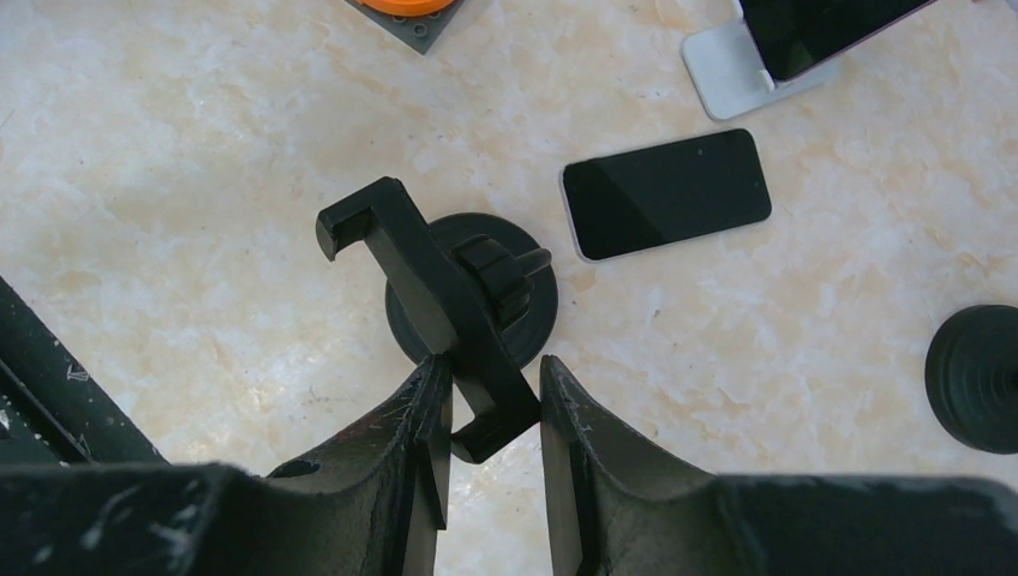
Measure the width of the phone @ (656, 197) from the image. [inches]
Around 2.7 in
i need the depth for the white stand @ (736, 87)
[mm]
Around 377 mm
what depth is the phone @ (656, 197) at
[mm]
Around 363 mm
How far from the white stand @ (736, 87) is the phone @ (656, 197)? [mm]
Around 106 mm
